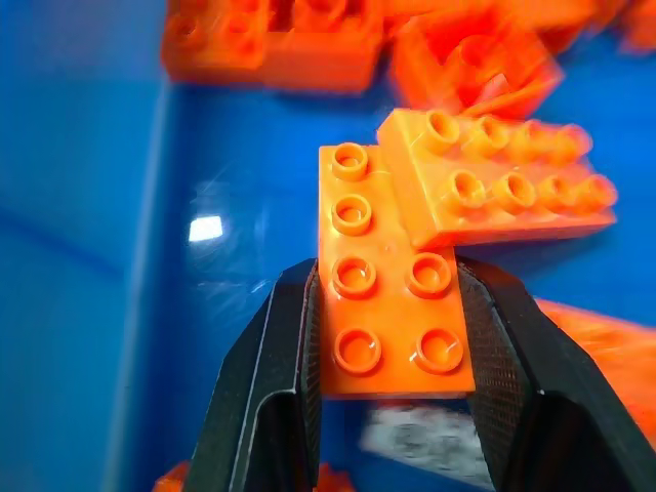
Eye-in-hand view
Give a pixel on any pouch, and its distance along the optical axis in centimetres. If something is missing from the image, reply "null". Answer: null
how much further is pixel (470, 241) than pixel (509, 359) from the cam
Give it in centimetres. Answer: 3.0 cm.
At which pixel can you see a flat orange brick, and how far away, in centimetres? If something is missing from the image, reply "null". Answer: (384, 308), 8.9 cm
